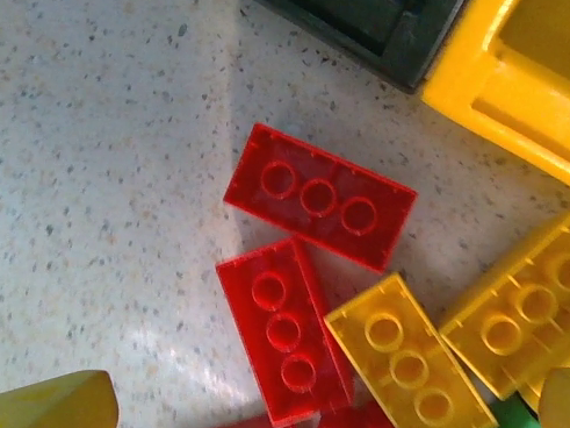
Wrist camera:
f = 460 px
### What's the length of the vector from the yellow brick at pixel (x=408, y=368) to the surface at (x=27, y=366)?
Close to 17.1 cm.

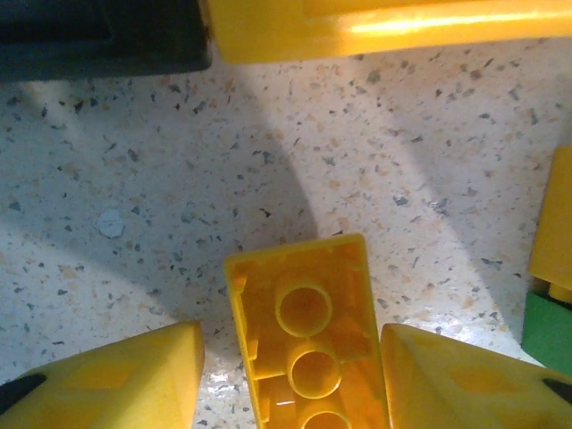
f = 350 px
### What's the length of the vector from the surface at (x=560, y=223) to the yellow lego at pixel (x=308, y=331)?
Close to 7.6 cm.

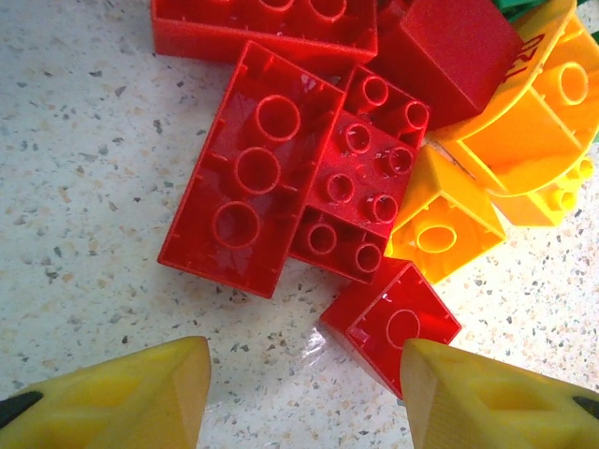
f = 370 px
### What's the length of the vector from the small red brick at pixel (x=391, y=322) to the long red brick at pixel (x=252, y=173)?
Close to 6.2 cm.

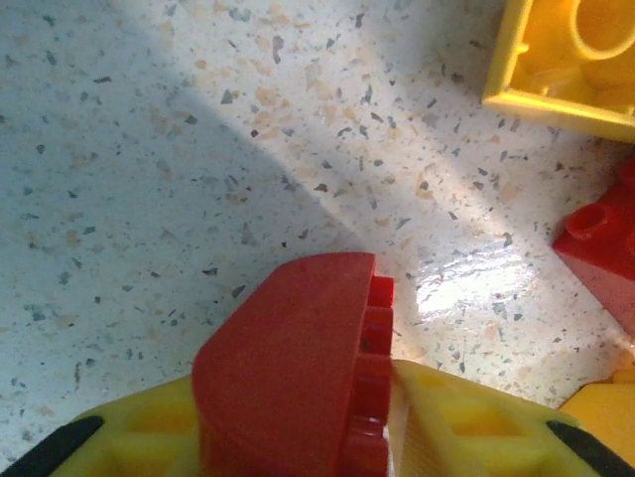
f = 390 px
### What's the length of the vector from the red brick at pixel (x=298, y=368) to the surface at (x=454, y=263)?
Close to 5.1 cm.

